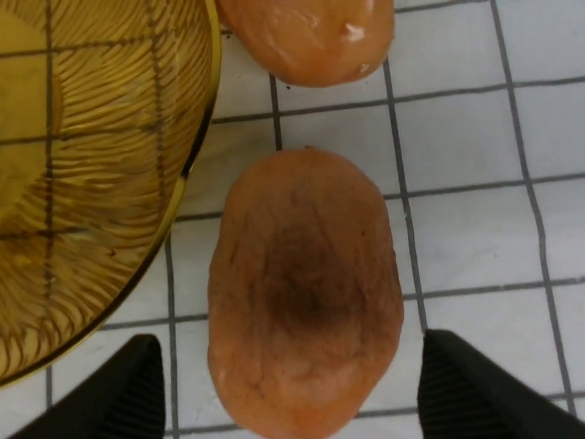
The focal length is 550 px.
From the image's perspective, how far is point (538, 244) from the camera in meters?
0.22

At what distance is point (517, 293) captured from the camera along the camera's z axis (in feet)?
0.70

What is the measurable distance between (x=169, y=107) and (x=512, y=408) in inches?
7.12

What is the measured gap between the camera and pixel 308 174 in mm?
170

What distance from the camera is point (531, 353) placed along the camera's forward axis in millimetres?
209

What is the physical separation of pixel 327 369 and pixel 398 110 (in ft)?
0.40

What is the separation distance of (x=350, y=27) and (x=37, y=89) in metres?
0.14

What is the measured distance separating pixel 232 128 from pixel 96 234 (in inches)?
2.76

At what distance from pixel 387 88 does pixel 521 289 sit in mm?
96

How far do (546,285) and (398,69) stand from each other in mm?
104

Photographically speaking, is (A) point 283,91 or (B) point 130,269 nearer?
(B) point 130,269

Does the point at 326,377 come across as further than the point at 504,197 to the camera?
No

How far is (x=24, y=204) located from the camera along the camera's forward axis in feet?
0.73

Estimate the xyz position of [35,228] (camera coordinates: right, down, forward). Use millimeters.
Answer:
(-104, 4, 221)

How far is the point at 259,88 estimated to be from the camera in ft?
0.77

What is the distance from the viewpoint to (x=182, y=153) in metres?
0.20

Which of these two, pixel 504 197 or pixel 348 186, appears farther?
pixel 504 197

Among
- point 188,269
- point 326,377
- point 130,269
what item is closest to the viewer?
point 326,377

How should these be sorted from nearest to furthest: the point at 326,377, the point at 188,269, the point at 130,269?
1. the point at 326,377
2. the point at 130,269
3. the point at 188,269

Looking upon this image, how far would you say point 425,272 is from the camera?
21.6 centimetres

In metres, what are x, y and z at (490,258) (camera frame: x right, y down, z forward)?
(0.076, 0.015, 0.217)

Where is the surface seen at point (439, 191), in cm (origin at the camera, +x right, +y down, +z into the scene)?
(5.9, -1.1, 22.4)

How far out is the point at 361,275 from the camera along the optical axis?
0.16 metres
